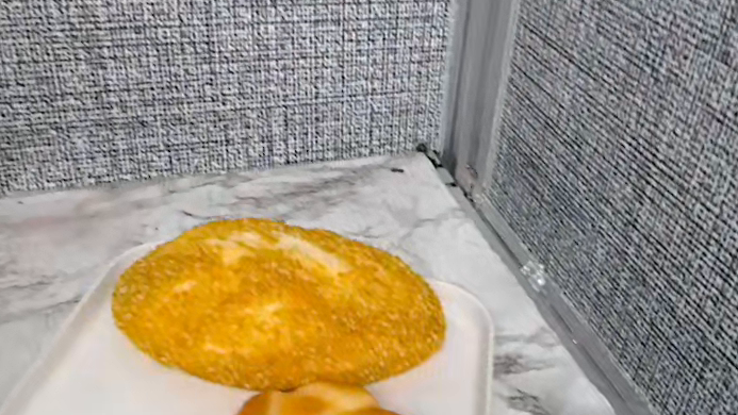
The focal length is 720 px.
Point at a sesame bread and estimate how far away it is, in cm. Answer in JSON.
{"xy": [274, 316], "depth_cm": 33.5}
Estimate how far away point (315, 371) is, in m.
0.339
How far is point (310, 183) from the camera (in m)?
0.521
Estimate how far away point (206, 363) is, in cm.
33.9
